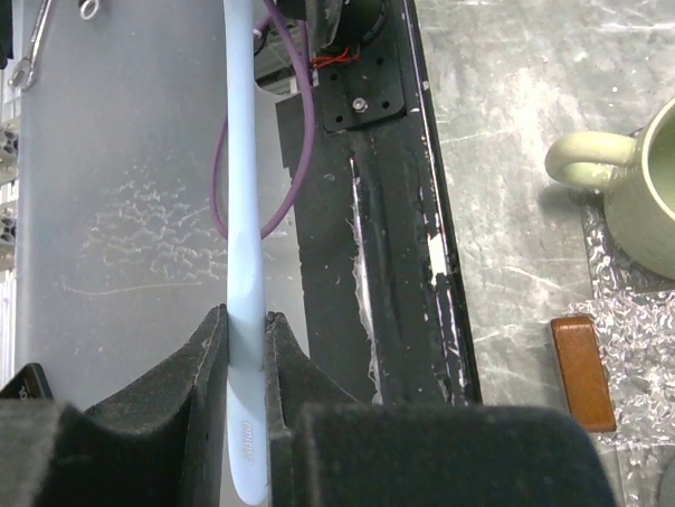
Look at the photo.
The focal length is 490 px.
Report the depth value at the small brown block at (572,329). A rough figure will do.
Approximately 25 centimeters.

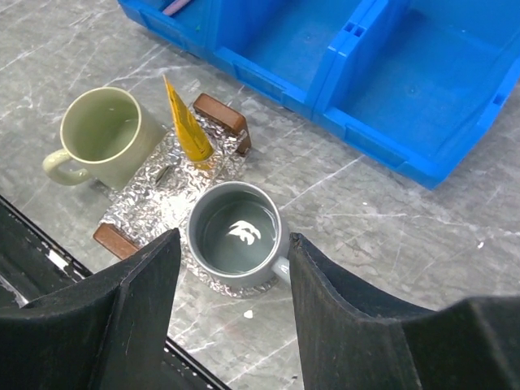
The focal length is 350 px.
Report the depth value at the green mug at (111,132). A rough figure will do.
Approximately 45 centimeters.

